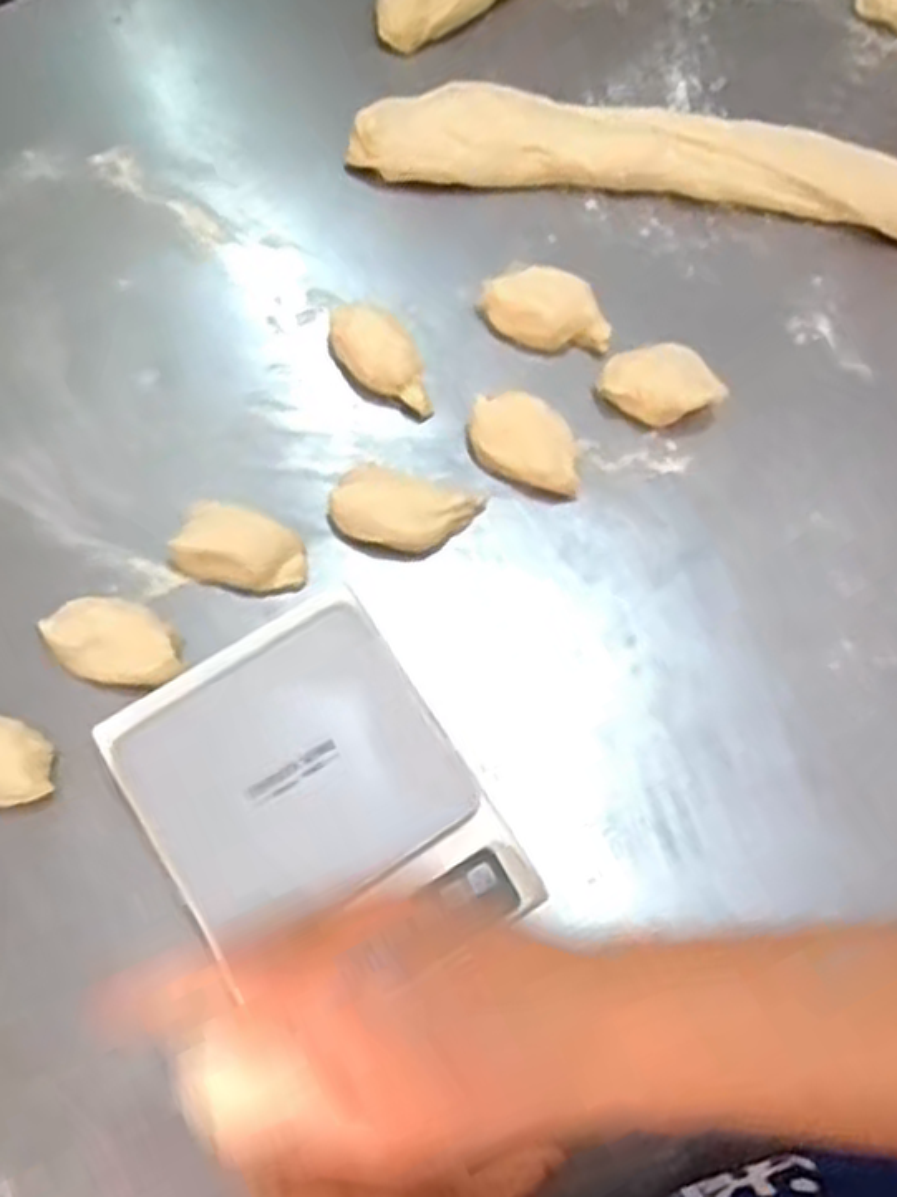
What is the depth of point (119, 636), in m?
0.585
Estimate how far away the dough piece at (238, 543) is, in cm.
61.5
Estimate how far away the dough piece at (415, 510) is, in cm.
61.4
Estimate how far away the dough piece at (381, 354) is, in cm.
64.5
